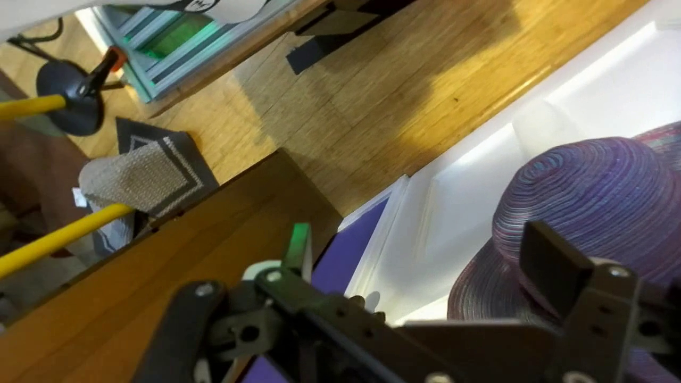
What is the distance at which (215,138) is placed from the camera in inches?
70.84

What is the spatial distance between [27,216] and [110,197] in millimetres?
1013

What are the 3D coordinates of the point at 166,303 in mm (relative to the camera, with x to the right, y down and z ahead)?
(-399, 246, 879)

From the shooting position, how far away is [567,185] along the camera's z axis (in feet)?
1.061

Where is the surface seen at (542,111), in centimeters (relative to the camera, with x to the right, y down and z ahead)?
(53.3, -22.1, 104.7)

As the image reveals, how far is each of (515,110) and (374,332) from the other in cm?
132.5

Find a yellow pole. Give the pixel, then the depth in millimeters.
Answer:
(64, 239), 1467 millimeters

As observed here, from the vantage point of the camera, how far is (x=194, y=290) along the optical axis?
0.106 m

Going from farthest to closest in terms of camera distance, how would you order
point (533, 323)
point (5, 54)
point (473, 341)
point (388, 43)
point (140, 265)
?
point (5, 54)
point (388, 43)
point (140, 265)
point (533, 323)
point (473, 341)

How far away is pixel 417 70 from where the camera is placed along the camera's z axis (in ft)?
4.676

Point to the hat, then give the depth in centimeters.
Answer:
(590,202), 30.5 centimeters

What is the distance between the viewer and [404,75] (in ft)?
4.745

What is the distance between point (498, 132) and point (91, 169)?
1.709m

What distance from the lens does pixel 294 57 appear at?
1411 mm

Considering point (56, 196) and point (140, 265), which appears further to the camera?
point (56, 196)

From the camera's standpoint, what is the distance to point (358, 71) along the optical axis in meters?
1.489

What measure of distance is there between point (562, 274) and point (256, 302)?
100 mm

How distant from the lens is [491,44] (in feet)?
4.311

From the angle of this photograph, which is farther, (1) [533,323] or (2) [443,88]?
(2) [443,88]
